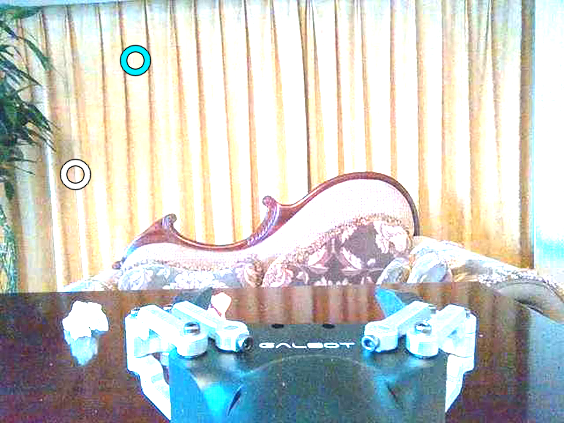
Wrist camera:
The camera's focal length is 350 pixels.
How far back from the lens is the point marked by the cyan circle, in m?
~2.41m.
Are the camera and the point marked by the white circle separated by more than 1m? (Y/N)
Y.
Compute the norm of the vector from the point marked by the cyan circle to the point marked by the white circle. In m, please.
~0.93m.
